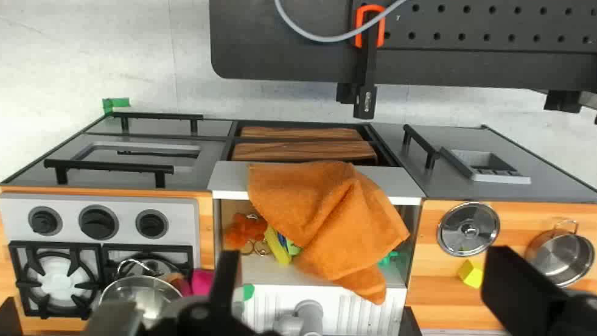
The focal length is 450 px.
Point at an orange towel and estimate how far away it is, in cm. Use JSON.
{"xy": [316, 199], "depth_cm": 69.6}
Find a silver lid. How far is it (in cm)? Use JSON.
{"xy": [468, 229], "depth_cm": 73.0}
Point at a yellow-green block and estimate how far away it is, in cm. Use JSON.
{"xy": [471, 271], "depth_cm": 75.0}
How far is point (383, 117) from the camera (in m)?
1.267
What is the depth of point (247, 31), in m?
0.486
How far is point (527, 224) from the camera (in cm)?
73.9
